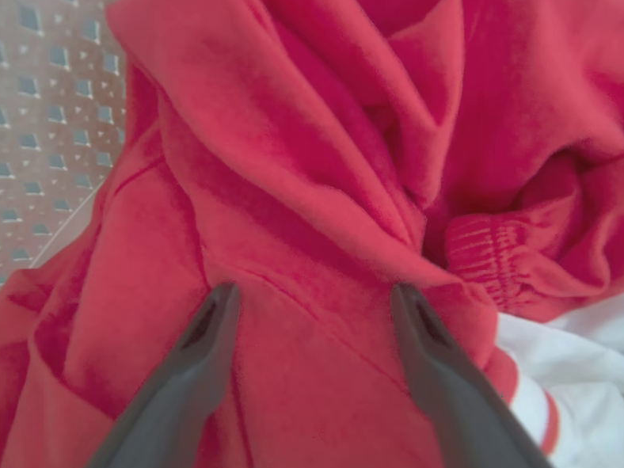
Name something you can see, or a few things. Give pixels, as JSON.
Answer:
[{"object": "clothing", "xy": [324, 165]}]

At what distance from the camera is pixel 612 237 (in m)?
0.11

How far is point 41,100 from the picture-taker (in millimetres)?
125

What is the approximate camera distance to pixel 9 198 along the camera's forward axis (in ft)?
0.47

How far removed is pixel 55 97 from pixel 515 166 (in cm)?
14.9

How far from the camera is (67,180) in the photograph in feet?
0.52

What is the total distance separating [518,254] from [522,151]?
0.097ft

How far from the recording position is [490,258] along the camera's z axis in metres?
0.11

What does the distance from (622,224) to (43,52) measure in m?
0.17

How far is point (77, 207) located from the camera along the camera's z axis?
17.3 cm

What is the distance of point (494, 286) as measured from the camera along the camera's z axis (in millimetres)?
113

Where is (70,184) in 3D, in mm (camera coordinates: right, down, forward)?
(-101, -21, 162)

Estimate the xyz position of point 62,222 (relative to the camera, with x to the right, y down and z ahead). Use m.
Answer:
(-0.110, -0.005, 0.173)

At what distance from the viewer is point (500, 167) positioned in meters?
0.11
